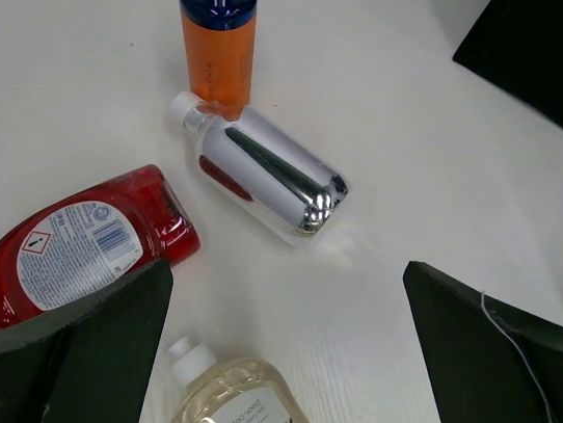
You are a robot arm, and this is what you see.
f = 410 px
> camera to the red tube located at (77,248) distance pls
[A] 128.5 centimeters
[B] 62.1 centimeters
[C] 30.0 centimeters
C
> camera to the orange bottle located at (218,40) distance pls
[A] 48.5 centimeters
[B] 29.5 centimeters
B
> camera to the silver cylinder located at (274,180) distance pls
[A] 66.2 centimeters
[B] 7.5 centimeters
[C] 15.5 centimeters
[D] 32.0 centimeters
D
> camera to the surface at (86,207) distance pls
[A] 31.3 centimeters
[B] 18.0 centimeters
A
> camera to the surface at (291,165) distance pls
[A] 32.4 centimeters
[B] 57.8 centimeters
A
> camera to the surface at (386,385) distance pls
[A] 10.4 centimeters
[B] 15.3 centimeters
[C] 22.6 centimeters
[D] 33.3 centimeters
D
